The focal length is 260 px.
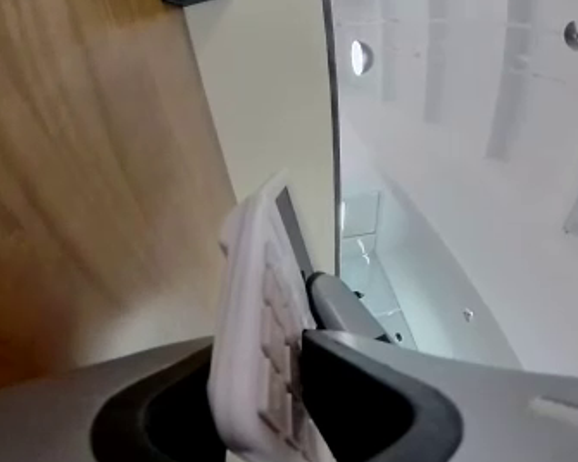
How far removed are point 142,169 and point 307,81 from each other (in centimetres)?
39.1

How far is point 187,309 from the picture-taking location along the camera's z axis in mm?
299

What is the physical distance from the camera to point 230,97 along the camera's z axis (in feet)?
1.582

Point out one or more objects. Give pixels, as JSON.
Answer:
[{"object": "calculator", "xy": [252, 323]}, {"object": "keys", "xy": [275, 349]}]

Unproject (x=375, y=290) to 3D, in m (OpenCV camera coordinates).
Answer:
(1.419, 0.996, 4.178)

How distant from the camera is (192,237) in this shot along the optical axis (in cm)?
34.7

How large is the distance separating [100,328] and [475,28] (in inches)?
160.49

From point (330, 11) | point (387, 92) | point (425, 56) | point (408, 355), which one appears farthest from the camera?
point (387, 92)

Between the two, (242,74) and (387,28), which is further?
(387,28)

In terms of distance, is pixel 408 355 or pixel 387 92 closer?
pixel 408 355

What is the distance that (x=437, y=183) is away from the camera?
2.848 m

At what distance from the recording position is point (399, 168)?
3209 millimetres

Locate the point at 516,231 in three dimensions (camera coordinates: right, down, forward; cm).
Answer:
(226.2, 5.2, 212.5)

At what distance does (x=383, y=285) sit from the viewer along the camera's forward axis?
165.15 inches

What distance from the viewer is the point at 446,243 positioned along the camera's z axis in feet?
7.436

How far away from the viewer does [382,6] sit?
3369 millimetres

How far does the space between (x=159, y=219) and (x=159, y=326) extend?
0.110m

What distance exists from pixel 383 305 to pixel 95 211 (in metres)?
4.339
